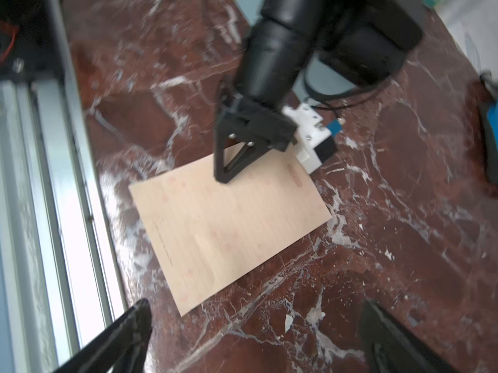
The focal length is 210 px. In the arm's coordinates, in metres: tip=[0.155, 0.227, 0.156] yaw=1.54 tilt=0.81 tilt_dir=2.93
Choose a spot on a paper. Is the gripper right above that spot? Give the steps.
Paper: pixel (216, 227)
Spot straight below the gripper: (230, 282)
Error right in the picture ~ -0.019 m
Error up in the picture ~ 0.055 m
Picture right, in the arm's axes = (cos(yaw), sin(yaw)) = (cos(1.54), sin(1.54)) = (0.031, 1.000)
Picture up, in the arm's axes = (-sin(yaw), cos(yaw)) = (-1.000, 0.031)
Move = error right * picture right + error up * picture up = -0.019 * (0.031, 1.000) + 0.055 * (-1.000, 0.031) = (-0.056, -0.017) m
Target = tip + move = (0.155, 0.227) + (-0.056, -0.017) = (0.099, 0.210) m
Length of the move = sqrt((-0.056)**2 + (-0.017)**2) = 0.059 m
Lined up (within 0.02 m)? 0.059 >= 0.02, so no
